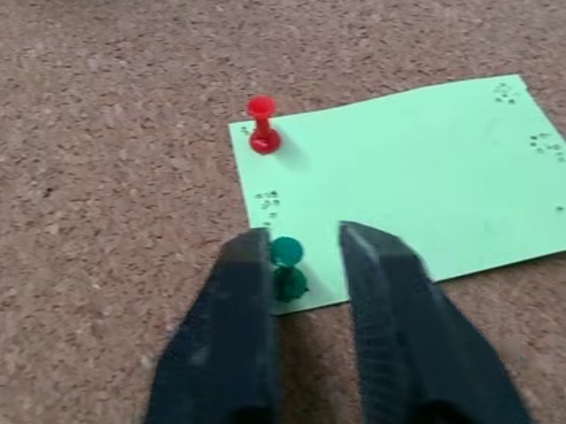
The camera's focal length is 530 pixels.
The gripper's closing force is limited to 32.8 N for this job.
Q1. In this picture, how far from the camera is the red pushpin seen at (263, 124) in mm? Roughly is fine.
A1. About 120 millimetres

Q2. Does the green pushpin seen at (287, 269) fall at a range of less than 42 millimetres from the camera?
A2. No

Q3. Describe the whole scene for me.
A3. A light green piece of paper lies on a speckled brown, cork-like surface, with a red pushpin and a dark green pushpin along its left side. Clusters of small holes show near the paper's corners. Two dark gripper fingers reach in from the bottom, on either side of the green pin.

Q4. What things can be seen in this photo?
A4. A sheet of light green paper, two pushpins, a speckled brown cork-like surface and two dark gripper fingers.

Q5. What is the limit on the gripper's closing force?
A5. 32.8 N

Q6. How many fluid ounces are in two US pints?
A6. 32 US fluid ounces

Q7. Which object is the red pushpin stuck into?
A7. The red pushpin is stuck into a corner of the light green paper, which lies on the brown surface.

